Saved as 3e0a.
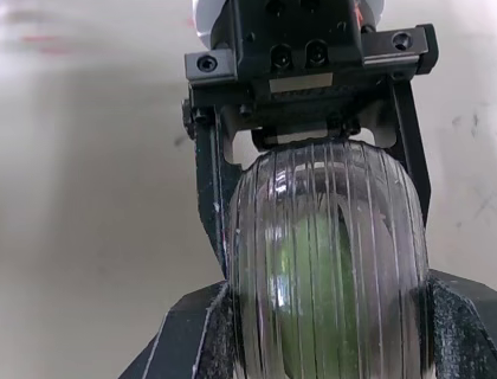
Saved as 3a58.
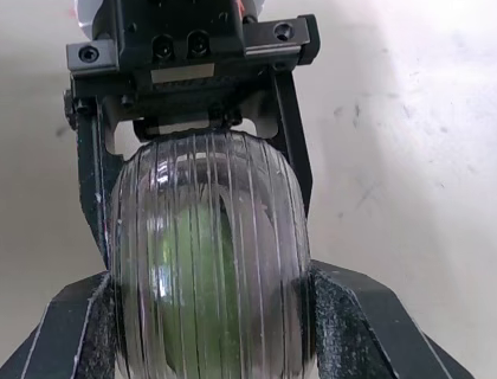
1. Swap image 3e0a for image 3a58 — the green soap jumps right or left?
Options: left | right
left
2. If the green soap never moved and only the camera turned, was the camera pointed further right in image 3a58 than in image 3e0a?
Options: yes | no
yes
